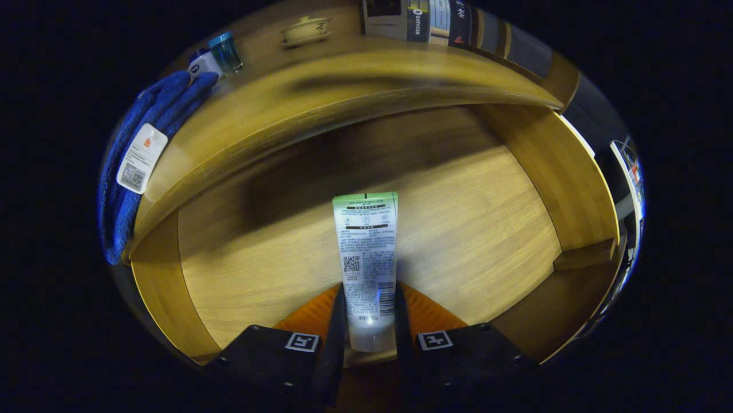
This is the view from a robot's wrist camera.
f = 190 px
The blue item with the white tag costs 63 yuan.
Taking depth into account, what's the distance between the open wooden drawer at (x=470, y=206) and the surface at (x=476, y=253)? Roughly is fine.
5 cm
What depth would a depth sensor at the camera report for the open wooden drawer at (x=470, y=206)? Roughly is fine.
17 cm
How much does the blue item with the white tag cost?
The blue item with the white tag costs 63 yuan.
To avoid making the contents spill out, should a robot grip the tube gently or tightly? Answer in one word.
Gently
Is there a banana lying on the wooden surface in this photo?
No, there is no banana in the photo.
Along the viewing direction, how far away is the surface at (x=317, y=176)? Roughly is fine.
18 cm
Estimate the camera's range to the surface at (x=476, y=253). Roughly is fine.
16 cm
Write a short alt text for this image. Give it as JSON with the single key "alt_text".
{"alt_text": "Fisheye view of a gripper with a printed tube between its fingers, over a wooden compartment"}
